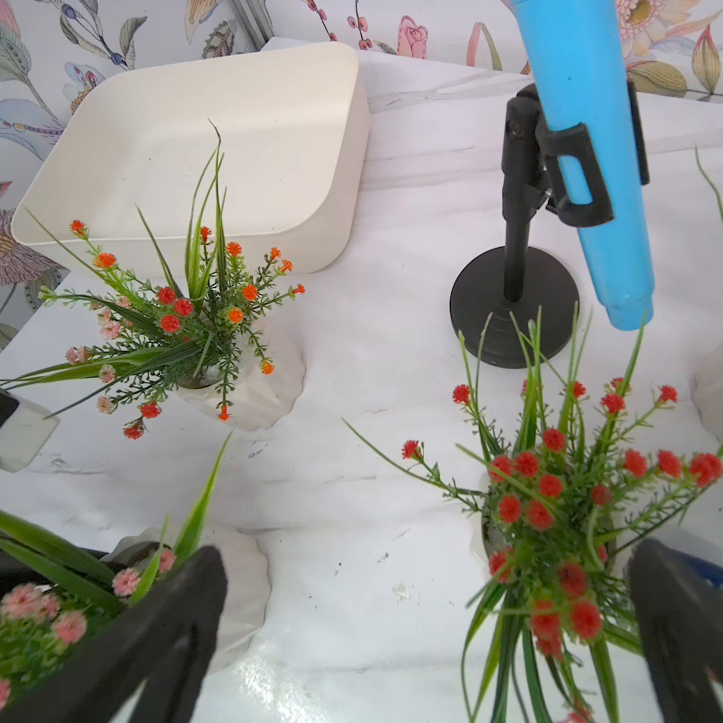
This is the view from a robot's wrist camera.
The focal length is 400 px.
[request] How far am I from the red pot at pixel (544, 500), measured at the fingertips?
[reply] 3.0 inches
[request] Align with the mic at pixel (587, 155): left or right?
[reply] right
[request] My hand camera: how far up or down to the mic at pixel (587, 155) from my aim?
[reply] 3.1 inches up
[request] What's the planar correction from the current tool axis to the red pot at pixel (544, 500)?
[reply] 1.8 inches right and 1.2 inches down
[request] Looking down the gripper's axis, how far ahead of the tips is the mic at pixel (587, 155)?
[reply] 5.0 inches
